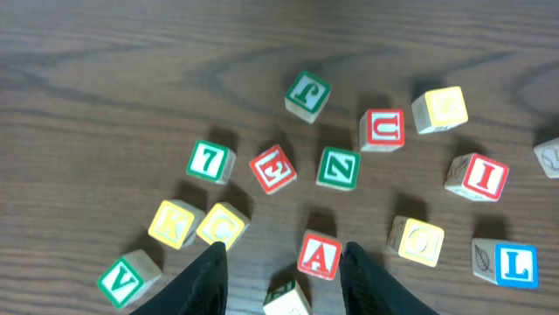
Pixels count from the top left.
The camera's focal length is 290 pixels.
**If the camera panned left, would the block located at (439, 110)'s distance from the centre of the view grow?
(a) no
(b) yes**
(b) yes

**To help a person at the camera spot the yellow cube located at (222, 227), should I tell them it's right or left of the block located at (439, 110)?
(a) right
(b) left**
(b) left

